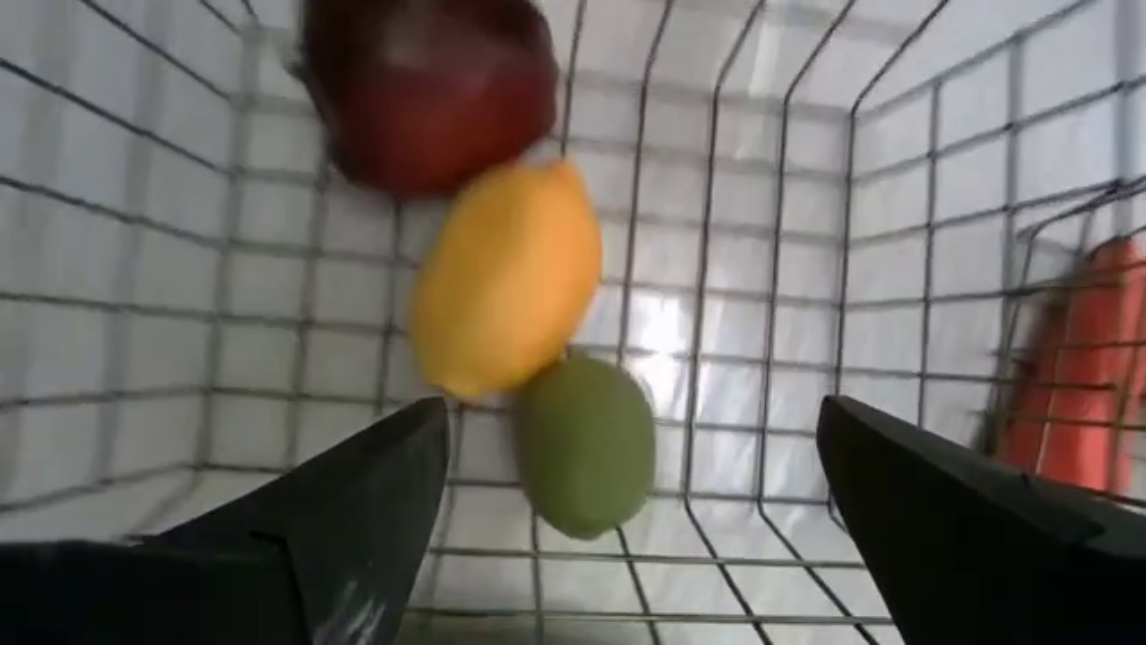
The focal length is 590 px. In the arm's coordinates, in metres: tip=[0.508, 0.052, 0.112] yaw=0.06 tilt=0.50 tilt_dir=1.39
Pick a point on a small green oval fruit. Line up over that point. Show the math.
Small green oval fruit: at (586, 441)
Where the gripper would land: (584, 414)
Offset right in the image ≈ 0.002 m
Offset up in the image ≈ -0.008 m
Image right, in the arm's axes = (cos(yaw), sin(yaw)) = (cos(0.06), sin(0.06)) = (0.998, 0.060)
Image up, in the arm's axes = (-sin(yaw), cos(yaw)) = (-0.060, 0.998)
Move = offset right · image right + offset up · image up = 0.002 · (0.998, 0.060) + (-0.008) · (-0.060, 0.998) = (0.002, -0.008) m
Target = tip + move = (0.508, 0.052) + (0.002, -0.008) = (0.510, 0.044) m
Distance to move = √(0.002² + (-0.008)²) = 0.008 m
Lined up before moving (within 0.02 m)? 0.008 < 0.02, so yes
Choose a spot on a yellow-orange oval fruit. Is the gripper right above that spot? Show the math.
Yellow-orange oval fruit: at (507, 271)
Where the gripper would land: (584, 414)
Offset right in the image ≈ -0.024 m
Offset up in the image ≈ 0.040 m
Image right, in the arm's axes = (cos(yaw), sin(yaw)) = (cos(0.06), sin(0.06)) = (0.998, 0.060)
Image up, in the arm's axes = (-sin(yaw), cos(yaw)) = (-0.060, 0.998)
Move = offset right · image right + offset up · image up = -0.024 · (0.998, 0.060) + 0.040 · (-0.060, 0.998) = (-0.026, 0.038) m
Target = tip + move = (0.508, 0.052) + (-0.026, 0.038) = (0.482, 0.090) m
Distance to move = √((-0.026)² + 0.038²) = 0.046 m
Lined up (within 0.02 m)? 0.046 ≥ 0.02, so no
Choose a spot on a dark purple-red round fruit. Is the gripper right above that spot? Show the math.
Dark purple-red round fruit: at (430, 81)
Where the gripper would land: (584, 414)
Offset right in the image ≈ -0.046 m
Offset up in the image ≈ 0.090 m
Image right, in the arm's axes = (cos(yaw), sin(yaw)) = (cos(0.06), sin(0.06)) = (0.998, 0.060)
Image up, in the arm's axes = (-sin(yaw), cos(yaw)) = (-0.060, 0.998)
Move = offset right · image right + offset up · image up = -0.046 · (0.998, 0.060) + 0.090 · (-0.060, 0.998) = (-0.051, 0.087) m
Target = tip + move = (0.508, 0.052) + (-0.051, 0.087) = (0.457, 0.139) m
Distance to move = √((-0.051)² + 0.087²) = 0.101 m
Lined up (within 0.02 m)? 0.101 ≥ 0.02, so no
